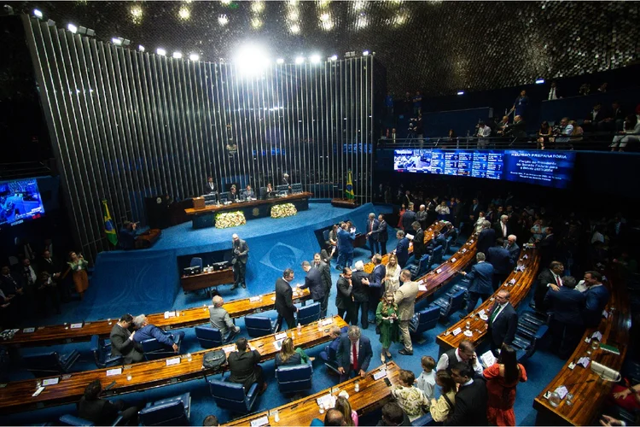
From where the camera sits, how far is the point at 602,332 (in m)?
5.11

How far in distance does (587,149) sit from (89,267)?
15.1 m

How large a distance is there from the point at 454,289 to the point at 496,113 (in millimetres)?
10283

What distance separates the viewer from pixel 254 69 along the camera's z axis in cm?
1504

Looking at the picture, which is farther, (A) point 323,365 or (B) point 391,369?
(A) point 323,365

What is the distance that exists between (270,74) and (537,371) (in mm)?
15184

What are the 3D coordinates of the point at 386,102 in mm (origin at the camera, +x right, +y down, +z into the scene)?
(3672, -6135, 17188)

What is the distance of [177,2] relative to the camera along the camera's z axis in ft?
42.3

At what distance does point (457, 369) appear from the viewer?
327 centimetres

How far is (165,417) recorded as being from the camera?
4.04m

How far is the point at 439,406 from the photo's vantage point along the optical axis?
3.51 m

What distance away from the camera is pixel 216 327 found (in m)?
5.85

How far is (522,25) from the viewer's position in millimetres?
11430

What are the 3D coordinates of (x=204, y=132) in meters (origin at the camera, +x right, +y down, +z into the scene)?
(-5.35, -3.73, 14.34)

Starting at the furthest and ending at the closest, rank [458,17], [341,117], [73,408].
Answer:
[341,117], [458,17], [73,408]

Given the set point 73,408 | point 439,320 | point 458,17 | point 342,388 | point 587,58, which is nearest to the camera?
point 342,388

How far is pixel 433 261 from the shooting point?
9.55 metres

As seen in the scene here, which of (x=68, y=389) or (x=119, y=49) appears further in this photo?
(x=119, y=49)

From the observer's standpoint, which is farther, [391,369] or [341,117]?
[341,117]

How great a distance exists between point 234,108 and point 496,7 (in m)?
11.7

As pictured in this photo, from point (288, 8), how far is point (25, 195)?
13250mm

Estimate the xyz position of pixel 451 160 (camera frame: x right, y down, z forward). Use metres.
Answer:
(5.15, -2.08, 12.10)

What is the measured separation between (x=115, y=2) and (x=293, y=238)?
1088 cm
